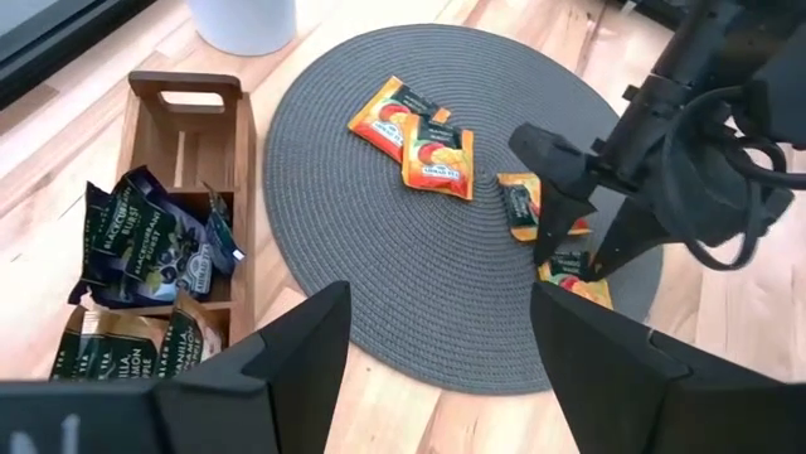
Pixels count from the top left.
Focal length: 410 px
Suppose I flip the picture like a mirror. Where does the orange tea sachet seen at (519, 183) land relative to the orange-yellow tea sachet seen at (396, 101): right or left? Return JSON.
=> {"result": "left"}
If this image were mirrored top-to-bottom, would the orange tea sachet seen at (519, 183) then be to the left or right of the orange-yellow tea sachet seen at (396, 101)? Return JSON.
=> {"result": "right"}
